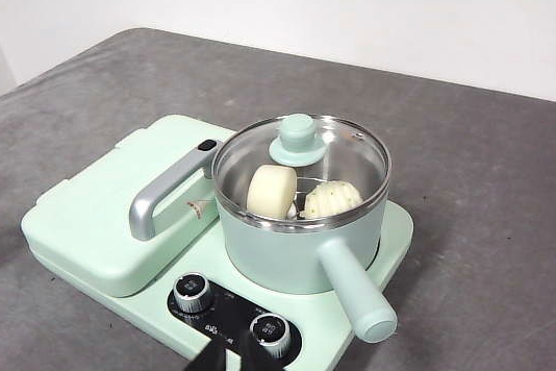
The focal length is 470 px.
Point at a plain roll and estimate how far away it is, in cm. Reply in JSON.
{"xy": [272, 191], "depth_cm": 43.5}
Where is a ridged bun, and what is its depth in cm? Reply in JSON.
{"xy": [336, 201], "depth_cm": 41.5}
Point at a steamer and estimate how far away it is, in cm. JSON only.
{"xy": [301, 211], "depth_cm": 45.2}
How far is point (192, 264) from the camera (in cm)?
46.9
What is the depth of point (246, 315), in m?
0.41
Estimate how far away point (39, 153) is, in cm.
75.6
